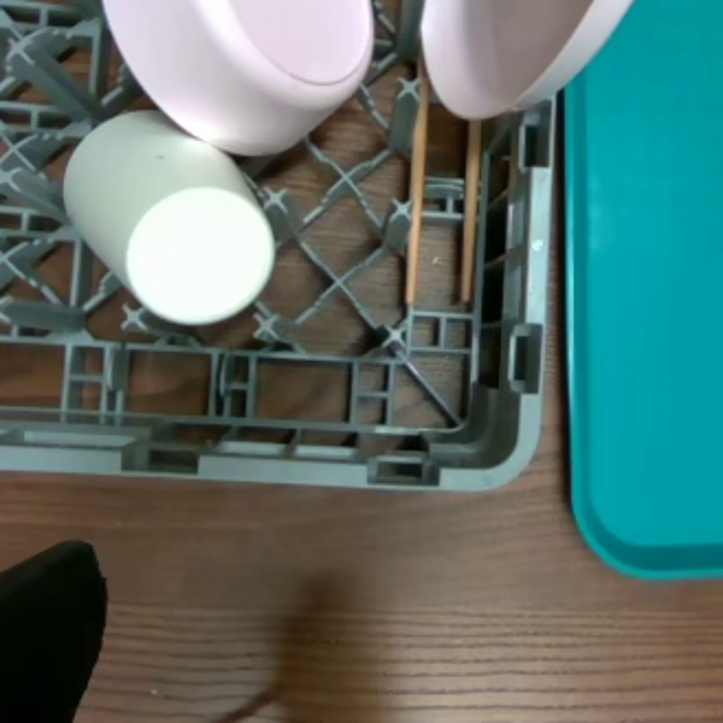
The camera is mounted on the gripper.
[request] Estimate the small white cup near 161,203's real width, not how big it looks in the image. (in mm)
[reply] 63 millimeters
